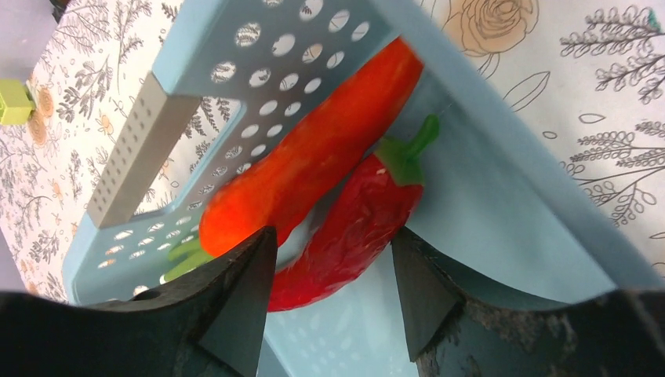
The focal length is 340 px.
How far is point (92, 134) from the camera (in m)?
0.29
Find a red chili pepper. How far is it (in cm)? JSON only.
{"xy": [375, 204], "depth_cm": 13.0}
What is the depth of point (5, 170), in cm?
42.0
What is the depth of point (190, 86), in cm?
9.8
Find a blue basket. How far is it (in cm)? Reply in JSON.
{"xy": [504, 207], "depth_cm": 13.7}
